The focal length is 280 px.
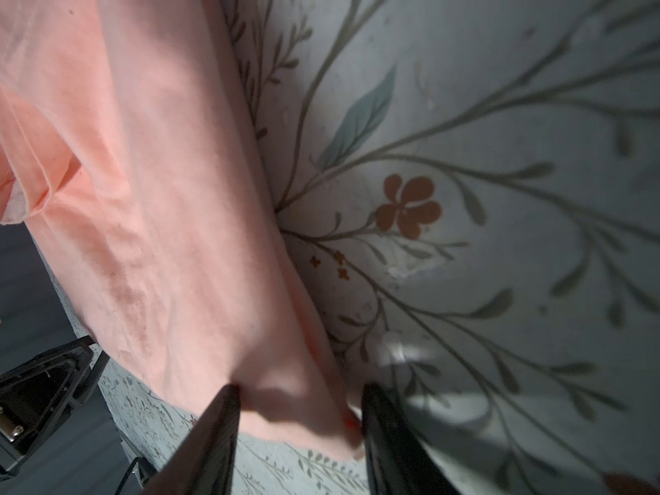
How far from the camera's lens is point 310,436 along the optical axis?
96mm

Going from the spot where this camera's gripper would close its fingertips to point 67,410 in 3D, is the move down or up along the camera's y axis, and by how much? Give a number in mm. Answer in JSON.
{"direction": "down", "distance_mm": 103}

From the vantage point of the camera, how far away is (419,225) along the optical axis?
0.228 ft

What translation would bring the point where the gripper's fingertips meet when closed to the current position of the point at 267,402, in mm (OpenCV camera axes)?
(-12, 3, 2)

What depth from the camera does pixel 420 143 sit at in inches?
2.48

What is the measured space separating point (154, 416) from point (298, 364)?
335mm

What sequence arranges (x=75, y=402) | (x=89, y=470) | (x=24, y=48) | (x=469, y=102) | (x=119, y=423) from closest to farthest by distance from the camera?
1. (x=469, y=102)
2. (x=24, y=48)
3. (x=75, y=402)
4. (x=119, y=423)
5. (x=89, y=470)

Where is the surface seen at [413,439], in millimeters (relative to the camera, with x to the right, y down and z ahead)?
(20, 45, 73)

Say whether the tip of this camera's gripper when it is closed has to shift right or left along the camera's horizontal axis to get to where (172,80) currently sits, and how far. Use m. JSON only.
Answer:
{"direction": "left", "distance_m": 0.031}

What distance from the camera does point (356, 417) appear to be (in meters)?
0.100

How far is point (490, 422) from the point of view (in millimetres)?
76

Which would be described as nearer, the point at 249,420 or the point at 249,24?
the point at 249,24

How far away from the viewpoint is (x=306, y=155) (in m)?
0.080

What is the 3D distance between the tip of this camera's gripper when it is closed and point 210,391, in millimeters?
44

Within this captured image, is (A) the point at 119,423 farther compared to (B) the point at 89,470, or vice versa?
(B) the point at 89,470

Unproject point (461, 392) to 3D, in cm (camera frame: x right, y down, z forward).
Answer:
(3.4, 3.6, 7.8)

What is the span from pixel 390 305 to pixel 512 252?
1.27 inches

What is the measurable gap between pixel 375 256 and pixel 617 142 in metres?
0.048

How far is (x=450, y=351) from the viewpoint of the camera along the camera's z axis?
7.6 centimetres

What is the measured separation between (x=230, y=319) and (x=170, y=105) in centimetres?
6.4

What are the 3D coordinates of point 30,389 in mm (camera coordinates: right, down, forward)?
(-257, 114, 215)

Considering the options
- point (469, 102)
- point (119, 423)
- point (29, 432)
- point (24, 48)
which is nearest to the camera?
point (469, 102)

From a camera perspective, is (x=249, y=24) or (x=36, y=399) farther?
(x=36, y=399)

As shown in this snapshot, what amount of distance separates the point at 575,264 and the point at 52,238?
30.5 cm

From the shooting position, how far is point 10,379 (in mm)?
201

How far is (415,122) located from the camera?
0.204ft

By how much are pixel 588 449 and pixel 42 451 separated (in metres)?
0.849
